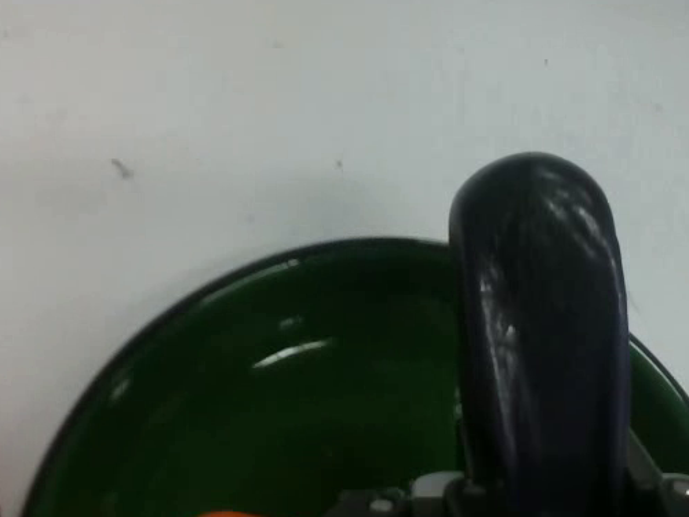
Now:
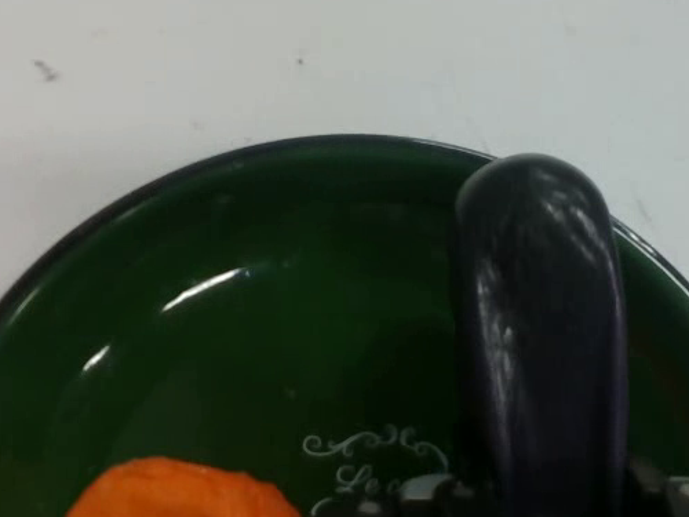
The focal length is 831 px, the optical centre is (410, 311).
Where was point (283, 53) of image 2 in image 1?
[324, 155]
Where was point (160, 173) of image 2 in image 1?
[219, 259]
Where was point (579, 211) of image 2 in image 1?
moved
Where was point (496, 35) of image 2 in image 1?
[507, 141]
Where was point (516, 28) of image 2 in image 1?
[524, 135]
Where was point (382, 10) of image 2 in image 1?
[409, 118]
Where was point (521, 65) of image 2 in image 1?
hidden
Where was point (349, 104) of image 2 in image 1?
[380, 200]
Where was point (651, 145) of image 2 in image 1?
[638, 241]
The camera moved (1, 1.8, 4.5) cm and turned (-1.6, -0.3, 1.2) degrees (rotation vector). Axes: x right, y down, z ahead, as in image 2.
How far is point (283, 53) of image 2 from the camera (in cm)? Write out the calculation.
Match in image 1: (324, 155)
Lens distortion: small
Without the rotation = (324, 155) rotated by (1.6, 0.3, -1.2) degrees = (324, 133)
Shift in y = 133 - 53 = 80 px
Pixels from centre = 133 - 311 = -178 px
Depth = (focal length * move down - pixels from centre * move ahead) / shift = (831 * 1.8 - (-178) * 4.5) / 80 = (1495.8 - (-801)) / 80 = 2296.8 / 80 = 28.7 cm
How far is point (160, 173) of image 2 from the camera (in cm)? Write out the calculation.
Match in image 1: (219, 259)
Lens distortion: small
Without the rotation = (219, 259) rotated by (1.6, 0.3, -1.2) degrees = (222, 240)
Shift in y = 240 - 173 = 67 px
Pixels from centre = 240 - 311 = -71 px
Depth = (focal length * move down - pixels from centre * move ahead) / shift = (831 * 1.8 - (-71) * 4.5) / 67 = (1495.8 - (-319.5)) / 67 = 1815.3 / 67 = 27.1 cm
